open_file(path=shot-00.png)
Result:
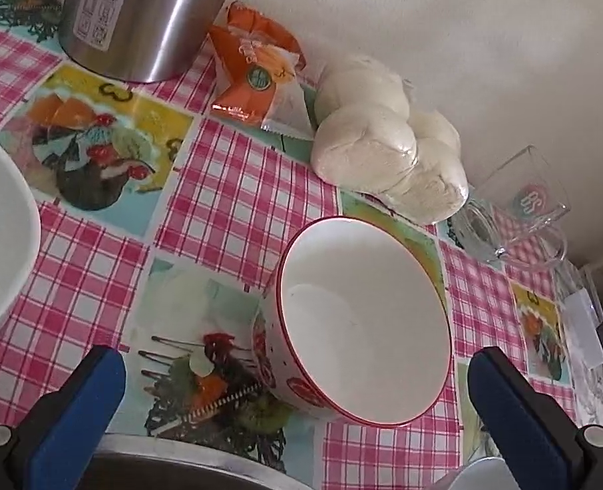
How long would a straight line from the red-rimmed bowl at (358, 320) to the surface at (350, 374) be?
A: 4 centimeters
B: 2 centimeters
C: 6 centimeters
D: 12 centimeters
A
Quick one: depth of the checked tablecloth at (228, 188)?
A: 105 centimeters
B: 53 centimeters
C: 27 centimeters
C
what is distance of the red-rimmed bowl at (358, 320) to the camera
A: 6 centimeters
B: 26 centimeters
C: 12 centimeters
B
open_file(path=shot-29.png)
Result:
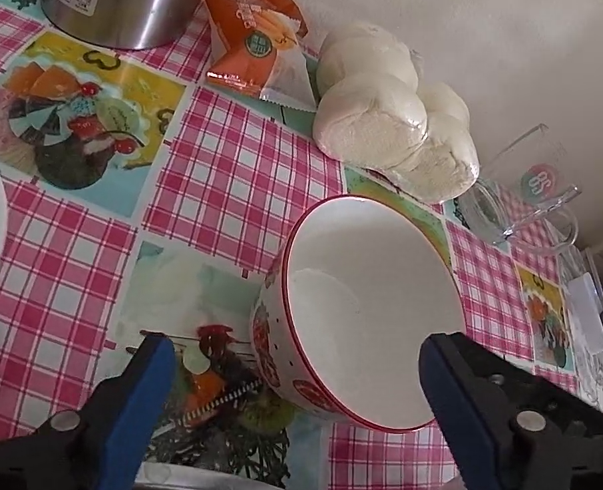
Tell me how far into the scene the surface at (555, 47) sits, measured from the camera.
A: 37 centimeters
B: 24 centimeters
A
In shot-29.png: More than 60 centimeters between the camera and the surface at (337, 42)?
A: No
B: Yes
A
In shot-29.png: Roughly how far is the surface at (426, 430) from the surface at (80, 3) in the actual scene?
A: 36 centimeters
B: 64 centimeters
A
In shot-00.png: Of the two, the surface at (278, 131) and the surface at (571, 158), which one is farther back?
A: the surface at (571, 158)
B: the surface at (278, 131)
A
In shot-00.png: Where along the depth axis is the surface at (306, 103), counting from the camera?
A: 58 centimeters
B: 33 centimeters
B
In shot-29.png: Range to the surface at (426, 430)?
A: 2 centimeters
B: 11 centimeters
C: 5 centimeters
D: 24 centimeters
D
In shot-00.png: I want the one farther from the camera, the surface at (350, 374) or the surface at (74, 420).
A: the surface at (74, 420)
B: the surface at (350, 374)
B
